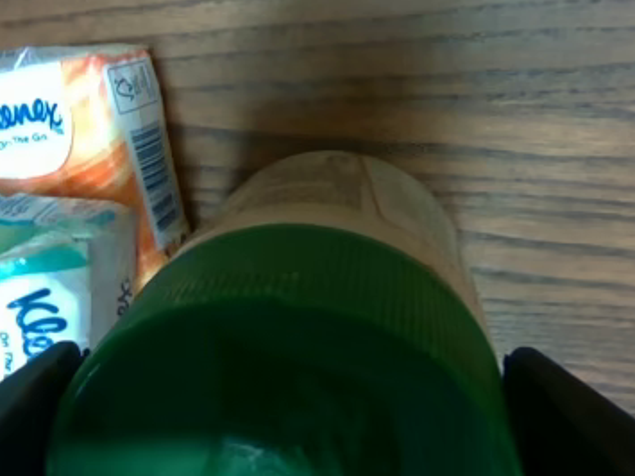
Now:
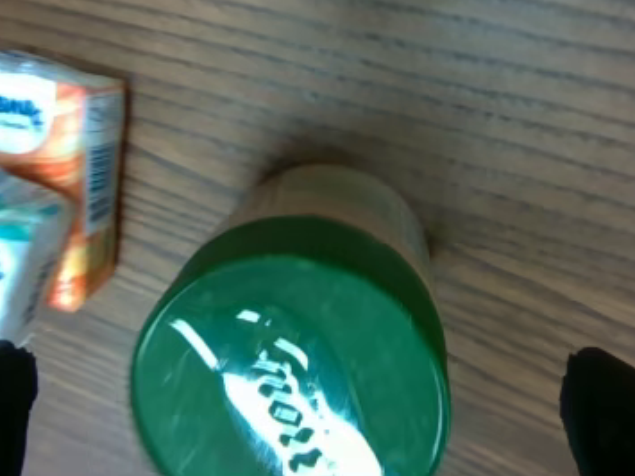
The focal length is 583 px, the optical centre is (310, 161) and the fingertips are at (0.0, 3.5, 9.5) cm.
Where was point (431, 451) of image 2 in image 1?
out of view
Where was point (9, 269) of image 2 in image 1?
[72, 310]
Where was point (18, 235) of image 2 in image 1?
[69, 260]
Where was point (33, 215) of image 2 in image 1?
[80, 230]
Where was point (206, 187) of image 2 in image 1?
[288, 146]
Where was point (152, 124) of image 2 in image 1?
[198, 91]
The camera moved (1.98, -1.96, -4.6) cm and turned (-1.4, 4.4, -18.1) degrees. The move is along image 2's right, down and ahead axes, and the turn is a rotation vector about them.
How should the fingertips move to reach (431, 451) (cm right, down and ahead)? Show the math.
Same point in image 1: out of view, so can't triangulate
Estimated depth ≈ 11.0 cm
Right of the camera = (x - centre x) · depth / focal length = (431 - 310) · 11.0 / 583 = 2.3 cm
Down from the camera = (y - centre y) · depth / focal length = (451 - 161) · 11.0 / 583 = 5.5 cm
From the fingertips = (right, down, depth) - fingertips = (2.3, 5.5, 11.0) - (0.0, 3.5, 9.5) = (2.3, 2.0, 1.5) cm
If I closed now, would that point be between the fingertips? no
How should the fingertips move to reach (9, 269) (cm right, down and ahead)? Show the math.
Same point in image 1: (72, 310)
Lens distortion: small
Corrected for the turn = (72, 310) rotated by (1.4, -4.4, 18.1) degrees = (-14, 210)
Disparity in y = 210 - 269 = -59 px
Pixels from centre = 210 - 161 = 49 px
Depth = (focal length · move down - pixels from centre · move ahead) / disparity = (583 · (-1.96) - 49 · (-4.6)) / (-59) = (-1142.68 - (-225.4)) / (-59) = -917.28 / (-59) = 15.5 cm
Right of the camera = (x - centre x) · depth / focal length = (9 - 310) · 15.5 / 583 = -8.0 cm
Down from the camera = (y - centre y) · depth / focal length = (269 - 161) · 15.5 / 583 = 2.9 cm
From the fingertips = (right, down, depth) - fingertips = (-8.0, 2.9, 15.5) - (0.0, 3.5, 9.5) = (-8.0, -0.6, 6.0) cm
If I closed now, would that point be between the fingertips? no
